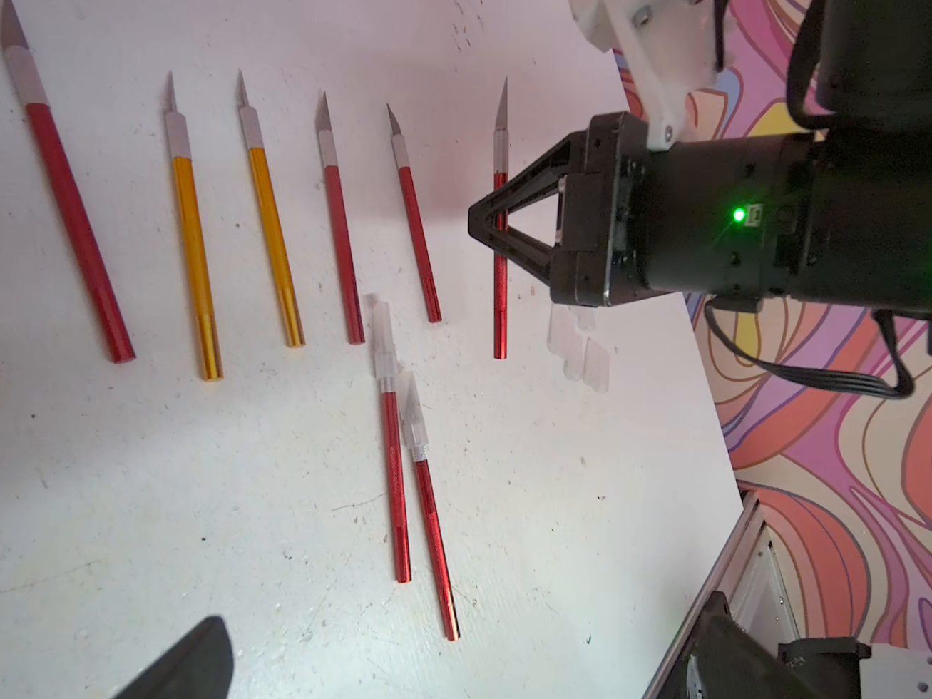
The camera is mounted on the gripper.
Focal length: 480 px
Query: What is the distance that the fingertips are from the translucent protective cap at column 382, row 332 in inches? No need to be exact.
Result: 7in
